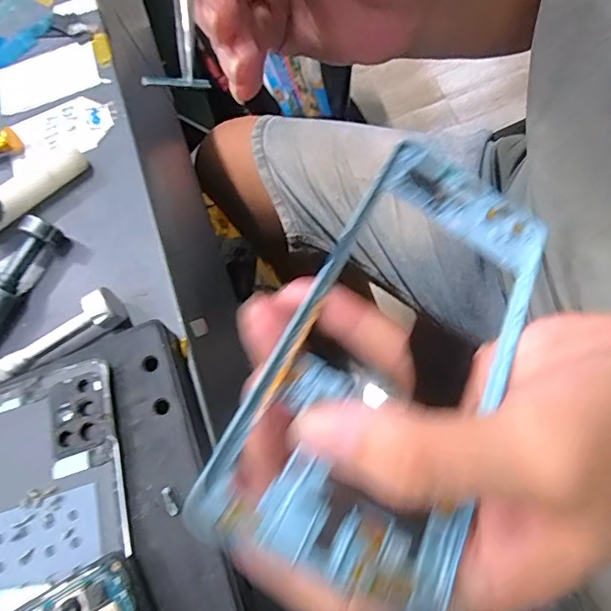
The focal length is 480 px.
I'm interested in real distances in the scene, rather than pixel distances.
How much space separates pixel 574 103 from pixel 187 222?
0.515 meters

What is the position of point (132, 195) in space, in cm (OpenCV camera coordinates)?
(-9.1, -5.9, 27.7)

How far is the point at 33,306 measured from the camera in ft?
0.846

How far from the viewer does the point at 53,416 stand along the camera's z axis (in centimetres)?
21.4

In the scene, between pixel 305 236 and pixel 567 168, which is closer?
pixel 567 168

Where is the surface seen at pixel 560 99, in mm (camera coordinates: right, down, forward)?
(164, -131, 290)

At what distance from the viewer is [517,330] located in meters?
0.168

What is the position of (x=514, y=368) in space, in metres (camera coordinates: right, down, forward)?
(0.073, 0.022, 0.158)

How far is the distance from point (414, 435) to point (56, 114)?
11.39 inches

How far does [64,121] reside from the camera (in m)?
0.300

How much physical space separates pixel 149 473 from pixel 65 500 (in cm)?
3.3

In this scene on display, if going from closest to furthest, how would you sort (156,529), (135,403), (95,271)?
(156,529) → (135,403) → (95,271)

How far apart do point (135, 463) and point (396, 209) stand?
1.189 ft

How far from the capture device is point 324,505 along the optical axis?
0.131 m

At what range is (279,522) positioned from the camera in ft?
0.413

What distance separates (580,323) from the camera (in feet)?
0.523

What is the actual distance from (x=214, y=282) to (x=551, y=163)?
507 millimetres

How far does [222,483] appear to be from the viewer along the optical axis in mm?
127

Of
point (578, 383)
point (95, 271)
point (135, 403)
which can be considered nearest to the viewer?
point (578, 383)

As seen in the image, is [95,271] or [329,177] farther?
[329,177]

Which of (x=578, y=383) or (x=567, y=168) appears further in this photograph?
(x=567, y=168)

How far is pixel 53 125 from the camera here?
0.987 feet

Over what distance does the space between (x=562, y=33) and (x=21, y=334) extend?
0.340 m
